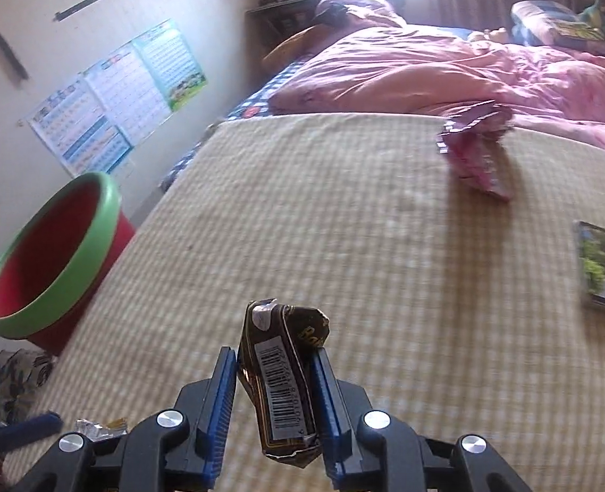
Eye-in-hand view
Q1. Range to pixel x=161, y=78?
a. 68.6 inches
b. 104.9 inches
A1. a.

Q2. What's the spatial distance between the pink packet at x=477, y=149 and pixel x=471, y=225?
a. 1.6 inches
b. 3.2 inches
A2. b.

Q3. How far away does the pink quilt at x=456, y=69 sit from the point where this was shot?
a. 62.5 inches
b. 31.1 inches
A3. b.

Q4. How far is the pink packet at x=477, y=149 from me, looking through this camera?
a. 20.7 inches
b. 5.0 inches
c. 10.2 inches
A4. c.

Q5. Is it the brown wrapper at x=281, y=377 or the checked bedspread at x=377, y=250 that's closer to the camera?
a. the brown wrapper
b. the checked bedspread
A5. a.

